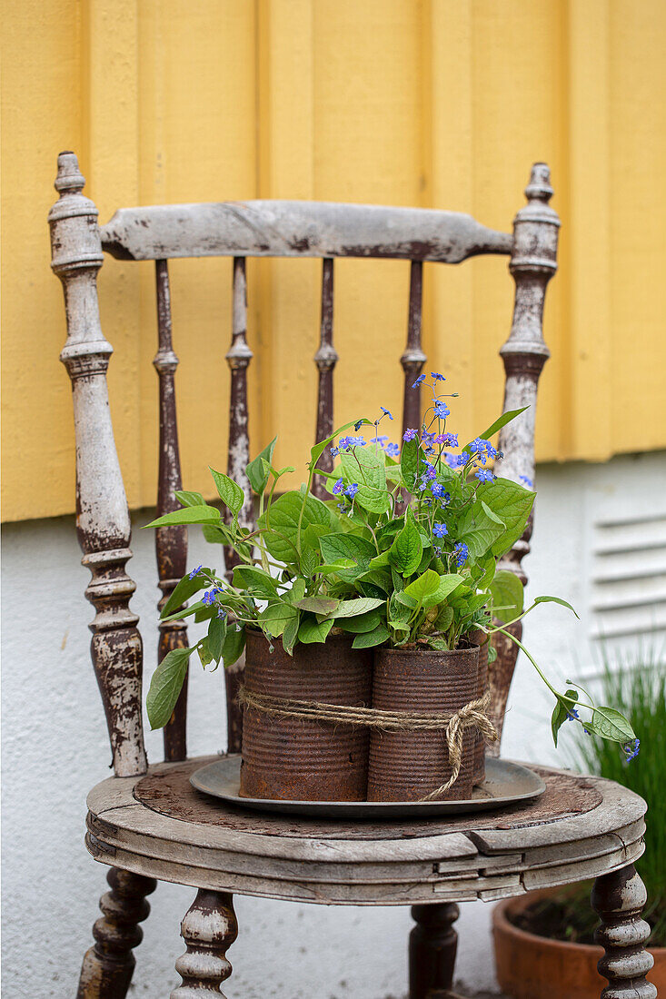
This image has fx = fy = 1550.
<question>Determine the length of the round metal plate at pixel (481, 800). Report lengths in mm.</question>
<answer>249</answer>
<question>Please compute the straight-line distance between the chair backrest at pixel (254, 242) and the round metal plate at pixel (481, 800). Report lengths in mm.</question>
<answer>529</answer>
